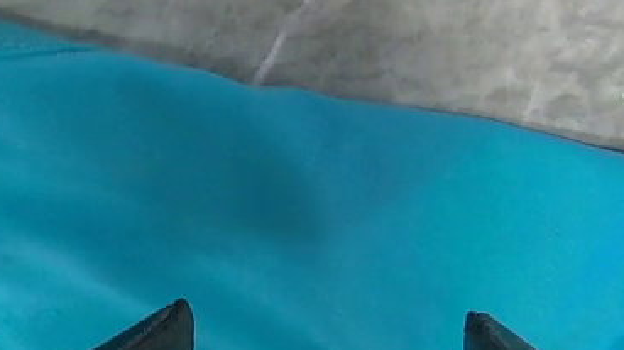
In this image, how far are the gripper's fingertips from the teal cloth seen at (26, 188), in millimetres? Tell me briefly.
The distance from the fingertips to the teal cloth seen at (26, 188) is 82 mm.
